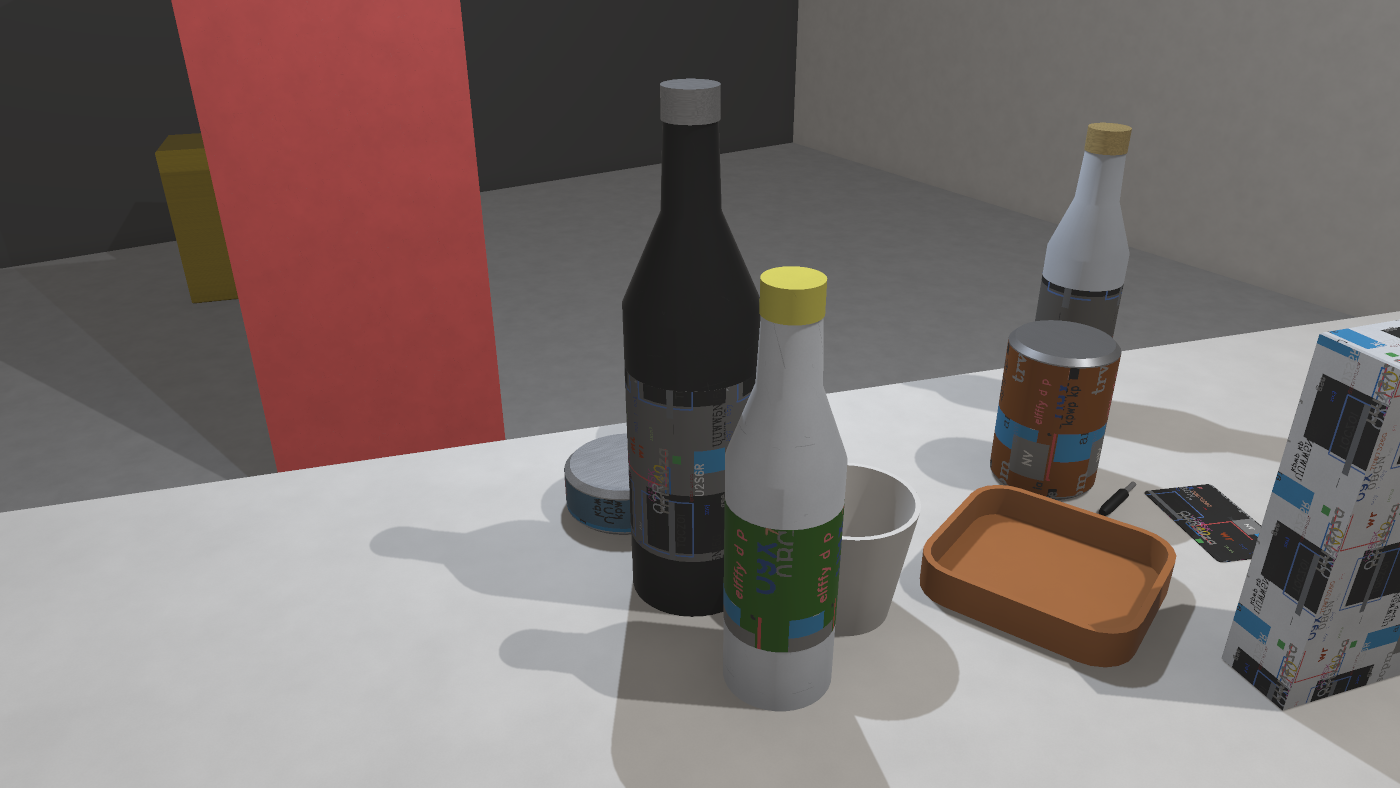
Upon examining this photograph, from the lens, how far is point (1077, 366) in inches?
25.88

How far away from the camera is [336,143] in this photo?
1765 millimetres

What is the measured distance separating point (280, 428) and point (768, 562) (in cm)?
170.6

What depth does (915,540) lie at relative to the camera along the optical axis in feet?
2.182

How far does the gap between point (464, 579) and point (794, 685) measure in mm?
228

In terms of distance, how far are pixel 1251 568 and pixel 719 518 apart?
0.285m

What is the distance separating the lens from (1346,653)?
0.522m

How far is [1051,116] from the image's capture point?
365.8 cm

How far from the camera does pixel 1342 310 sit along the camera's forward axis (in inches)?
117.02

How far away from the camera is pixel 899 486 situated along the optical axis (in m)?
0.589

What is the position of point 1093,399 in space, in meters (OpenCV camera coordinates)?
(0.263, 0.004, 0.670)

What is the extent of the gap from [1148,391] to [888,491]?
384mm

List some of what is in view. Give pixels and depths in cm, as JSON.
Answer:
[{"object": "can", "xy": [1054, 407], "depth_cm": 67.3}, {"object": "bottle", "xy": [686, 364], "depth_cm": 52.1}]

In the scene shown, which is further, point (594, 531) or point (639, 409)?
point (594, 531)

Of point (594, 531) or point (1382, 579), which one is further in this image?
point (594, 531)

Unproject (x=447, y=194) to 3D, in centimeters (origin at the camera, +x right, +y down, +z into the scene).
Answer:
(-46.9, -37.1, 186.0)

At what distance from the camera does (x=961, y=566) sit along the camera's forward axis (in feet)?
2.082

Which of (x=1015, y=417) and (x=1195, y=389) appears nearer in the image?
(x=1015, y=417)
